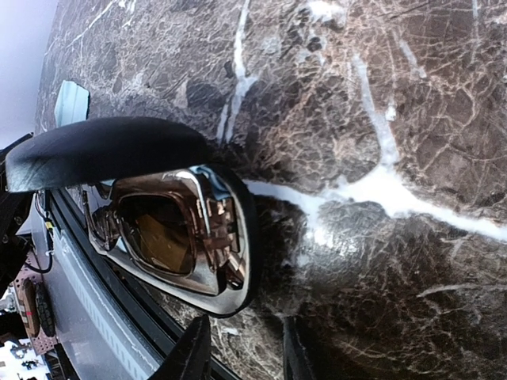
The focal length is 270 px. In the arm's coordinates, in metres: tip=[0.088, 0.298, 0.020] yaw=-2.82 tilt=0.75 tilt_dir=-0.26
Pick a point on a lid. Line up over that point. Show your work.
Lid: at (103, 150)
Going straight down, the gripper lands at: (267, 314)
Gap right in the picture ≈ -0.013 m
Gap up in the picture ≈ 0.063 m
Picture right, in the arm's axes = (cos(yaw), sin(yaw)) = (cos(-2.82), sin(-2.82)) = (-0.949, -0.316)
Picture up, in the arm's axes = (-sin(yaw), cos(yaw)) = (0.316, -0.949)
Move = gap right × picture right + gap up × picture up = -0.013 × (-0.949, -0.316) + 0.063 × (0.316, -0.949) = (0.032, -0.056) m
Target = tip + move = (0.088, 0.298) + (0.032, -0.056) = (0.120, 0.242) m
Length of the move = √(0.032² + (-0.056)²) = 0.064 m
Lined up before moving (within 0.02 m)? 0.064 ≥ 0.02, so no
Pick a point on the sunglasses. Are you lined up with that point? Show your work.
Sunglasses: at (158, 233)
Going straight down, the gripper lands at: (267, 314)
Gap right in the picture ≈ -0.036 m
Gap up in the picture ≈ 0.033 m
Picture right, in the arm's axes = (cos(yaw), sin(yaw)) = (cos(-2.82), sin(-2.82)) = (-0.949, -0.316)
Picture up, in the arm's axes = (-sin(yaw), cos(yaw)) = (0.316, -0.949)
Move = gap right × picture right + gap up × picture up = -0.036 × (-0.949, -0.316) + 0.033 × (0.316, -0.949) = (0.045, -0.020) m
Target = tip + move = (0.088, 0.298) + (0.045, -0.020) = (0.133, 0.278) m
Length of the move = √(0.045² + (-0.020)²) = 0.049 m
Lined up (within 0.02 m)? 0.049 ≥ 0.02, so no
